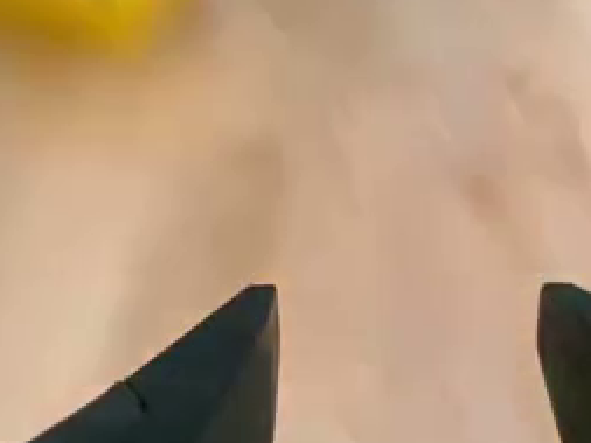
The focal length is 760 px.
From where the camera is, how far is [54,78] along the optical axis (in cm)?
35.6

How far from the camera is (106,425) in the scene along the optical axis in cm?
6.8

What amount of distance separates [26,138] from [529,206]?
0.715ft

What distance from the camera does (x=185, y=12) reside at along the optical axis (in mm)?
407

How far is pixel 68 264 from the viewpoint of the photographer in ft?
0.919

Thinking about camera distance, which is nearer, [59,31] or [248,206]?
[248,206]

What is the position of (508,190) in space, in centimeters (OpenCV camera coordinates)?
(9.5, -1.4, 33.3)

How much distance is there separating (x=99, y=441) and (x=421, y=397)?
202 millimetres

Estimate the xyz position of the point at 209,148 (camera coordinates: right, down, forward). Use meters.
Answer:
(-0.037, -0.032, 0.333)

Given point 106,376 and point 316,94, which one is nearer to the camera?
point 106,376

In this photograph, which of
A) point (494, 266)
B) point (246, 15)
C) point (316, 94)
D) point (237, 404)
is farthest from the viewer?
point (246, 15)

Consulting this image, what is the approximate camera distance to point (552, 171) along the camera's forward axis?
0.345 metres

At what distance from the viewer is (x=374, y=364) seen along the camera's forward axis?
0.263m

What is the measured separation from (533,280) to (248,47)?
0.190 metres

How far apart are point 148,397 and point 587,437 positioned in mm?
52

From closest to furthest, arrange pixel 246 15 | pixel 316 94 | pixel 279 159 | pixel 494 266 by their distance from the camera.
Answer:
1. pixel 494 266
2. pixel 279 159
3. pixel 316 94
4. pixel 246 15

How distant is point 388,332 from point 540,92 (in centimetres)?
18.6

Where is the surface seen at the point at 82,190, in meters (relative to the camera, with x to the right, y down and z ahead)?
(-0.085, -0.013, 0.308)

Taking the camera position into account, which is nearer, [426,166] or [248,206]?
[248,206]

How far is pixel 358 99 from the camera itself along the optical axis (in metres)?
0.369

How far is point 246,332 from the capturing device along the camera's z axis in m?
0.090

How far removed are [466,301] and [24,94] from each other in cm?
21.5

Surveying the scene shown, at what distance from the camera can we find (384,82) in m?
0.381
